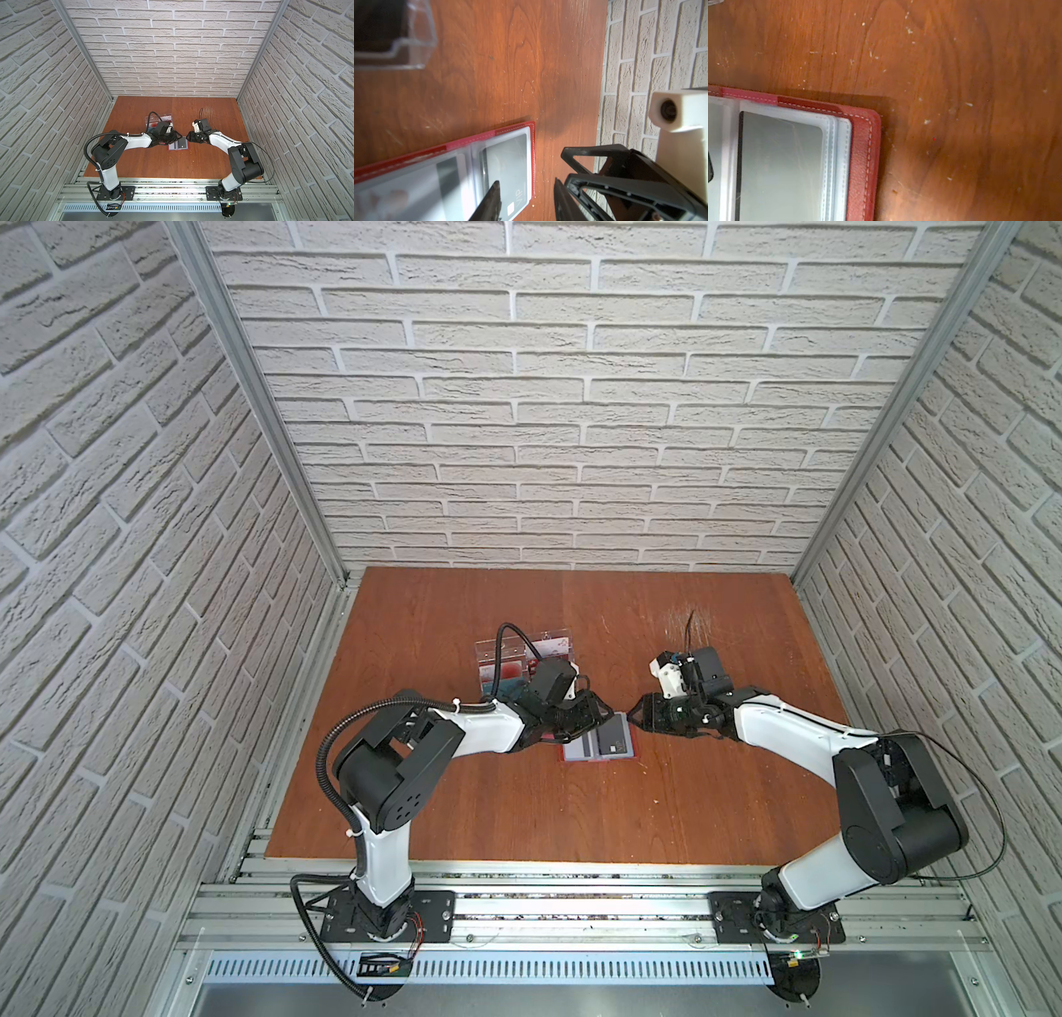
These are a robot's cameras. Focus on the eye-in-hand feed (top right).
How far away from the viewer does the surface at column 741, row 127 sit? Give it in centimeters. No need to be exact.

Looks like 15 cm.

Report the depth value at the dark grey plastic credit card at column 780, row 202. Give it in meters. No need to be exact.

About 0.15 m from the camera.

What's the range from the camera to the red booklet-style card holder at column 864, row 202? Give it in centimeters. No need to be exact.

14 cm from the camera.

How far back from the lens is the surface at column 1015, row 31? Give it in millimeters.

The surface at column 1015, row 31 sits about 122 mm away.

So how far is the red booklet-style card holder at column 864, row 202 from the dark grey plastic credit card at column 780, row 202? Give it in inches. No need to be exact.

Roughly 2 in in a straight line.

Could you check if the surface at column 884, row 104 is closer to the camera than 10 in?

Yes

